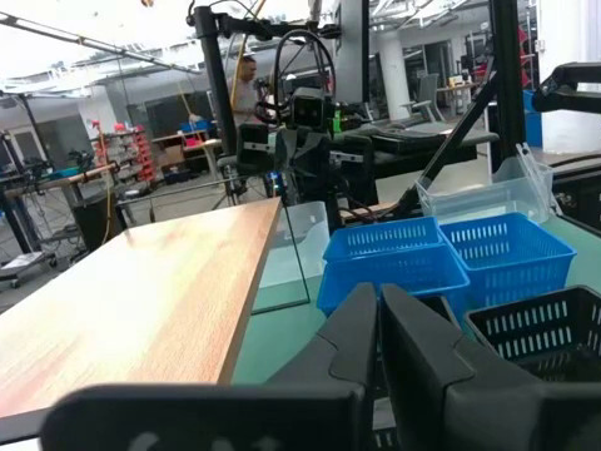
**Question:** Check whether the black basket seen at 564,332 lies right of the TCP. Return JSON.
**Answer:** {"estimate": true}

**Question:** Does the robot need to move its hand up or down, as its camera sees things, to point at the black basket seen at 564,332? Return JSON.
**Answer:** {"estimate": "down"}

**Question:** How far should the end effector advance along its axis to be level with the black basket seen at 564,332 in cm? Return JSON.
**Answer:** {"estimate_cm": 23.1}

